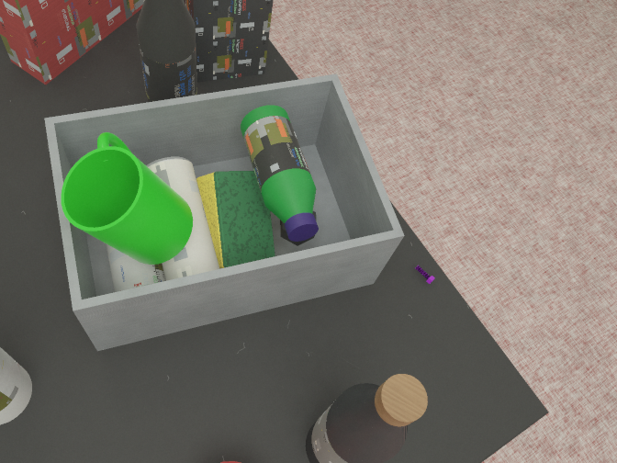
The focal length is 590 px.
Input: Checking: how far is the point at (334, 241) from my camera right now? Round it.
Output: 68 centimeters
Input: Checking: how far is the sponge at pixel (236, 217) from my camera right now? Round it.
Output: 59 centimeters
Input: Checking: how far is the mug at pixel (114, 192) from my camera right now? Round it.
Output: 54 centimeters
Input: Checking: how far is the bottle at pixel (281, 169) from my camera right now? Round it.
Output: 56 centimeters
Input: Checking: how far is the point at (95, 305) from my camera right now? Round it.
Output: 48 centimeters
Input: Checking: how far is the point at (270, 133) from my camera right now? Round it.
Output: 59 centimeters
Input: What's the camera's distance to the point at (226, 111)? Round it.
Output: 62 centimeters
